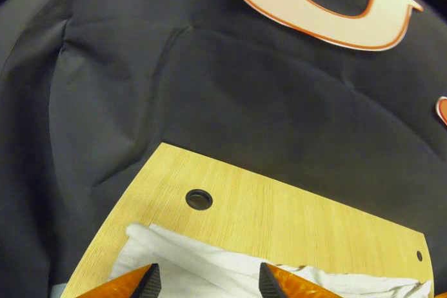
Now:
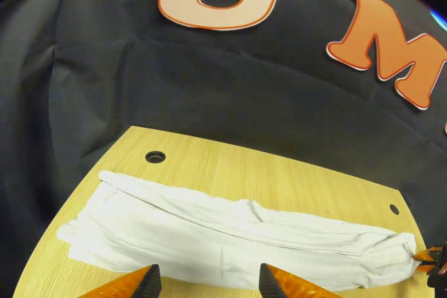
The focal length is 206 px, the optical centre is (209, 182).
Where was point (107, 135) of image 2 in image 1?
[131, 156]
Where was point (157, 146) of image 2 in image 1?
[199, 181]
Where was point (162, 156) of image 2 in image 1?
[207, 198]
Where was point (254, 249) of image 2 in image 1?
out of view
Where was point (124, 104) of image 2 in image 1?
[157, 115]
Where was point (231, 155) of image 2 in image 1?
[287, 198]
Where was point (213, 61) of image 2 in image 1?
[306, 83]
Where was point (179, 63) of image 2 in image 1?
[252, 73]
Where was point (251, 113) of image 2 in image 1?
[327, 155]
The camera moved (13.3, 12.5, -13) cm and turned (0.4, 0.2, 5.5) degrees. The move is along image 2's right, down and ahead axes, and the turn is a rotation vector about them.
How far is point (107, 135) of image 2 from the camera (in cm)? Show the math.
Same point in image 1: (131, 156)
Lens distortion: too large to triangulate
Estimated depth ≈ 58.6 cm
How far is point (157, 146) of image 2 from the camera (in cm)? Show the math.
Same point in image 1: (199, 181)
Lens distortion: too large to triangulate
Estimated depth ≈ 60.4 cm
